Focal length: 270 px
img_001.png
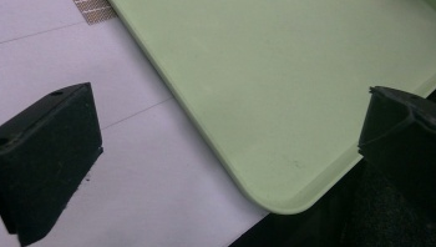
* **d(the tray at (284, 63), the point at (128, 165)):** 6.3 inches
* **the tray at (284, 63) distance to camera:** 9.7 inches
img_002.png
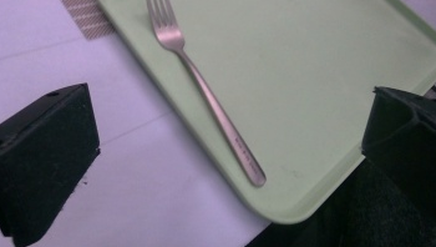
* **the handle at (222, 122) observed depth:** 8.3 inches
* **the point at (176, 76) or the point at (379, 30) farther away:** the point at (379, 30)
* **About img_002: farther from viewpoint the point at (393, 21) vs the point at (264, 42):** the point at (393, 21)
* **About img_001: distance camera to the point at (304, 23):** 11.0 inches
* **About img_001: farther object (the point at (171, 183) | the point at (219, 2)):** the point at (219, 2)
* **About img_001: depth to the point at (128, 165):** 6.8 inches
